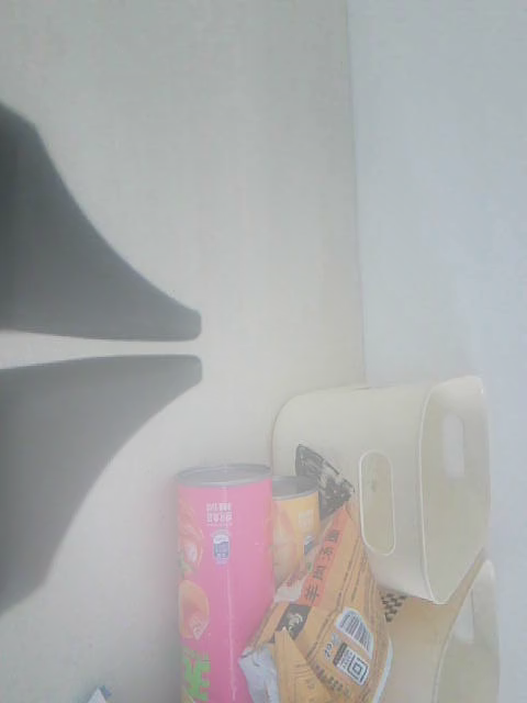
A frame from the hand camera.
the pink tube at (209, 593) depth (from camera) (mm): 344
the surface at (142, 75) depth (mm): 372
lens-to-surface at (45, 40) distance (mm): 308
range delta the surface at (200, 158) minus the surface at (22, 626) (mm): 134
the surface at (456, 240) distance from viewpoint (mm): 619
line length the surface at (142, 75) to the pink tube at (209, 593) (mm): 345
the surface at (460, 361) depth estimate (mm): 624
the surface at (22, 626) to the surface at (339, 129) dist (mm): 578
